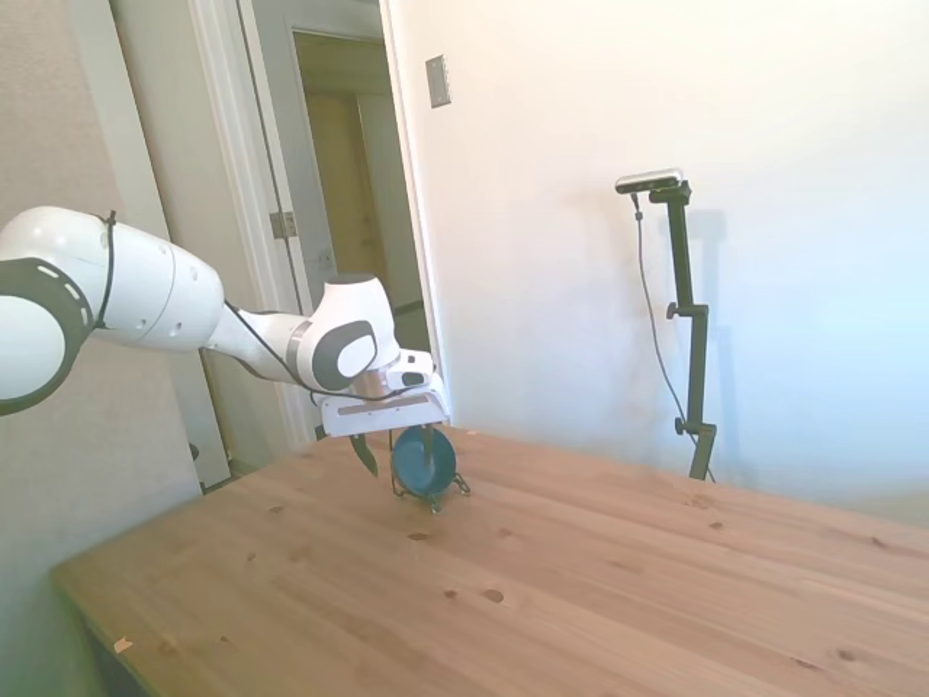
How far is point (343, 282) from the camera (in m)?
0.766
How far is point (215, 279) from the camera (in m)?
0.572
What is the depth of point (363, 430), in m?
0.894
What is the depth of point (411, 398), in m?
0.873
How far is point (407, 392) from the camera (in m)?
0.853
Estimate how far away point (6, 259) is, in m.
0.441
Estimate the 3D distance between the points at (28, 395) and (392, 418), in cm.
53.6
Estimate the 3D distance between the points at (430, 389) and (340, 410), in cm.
14.5
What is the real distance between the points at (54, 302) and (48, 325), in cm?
1.9
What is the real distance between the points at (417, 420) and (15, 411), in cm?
55.6
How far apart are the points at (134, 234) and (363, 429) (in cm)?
46.5
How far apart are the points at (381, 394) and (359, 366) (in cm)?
9.6
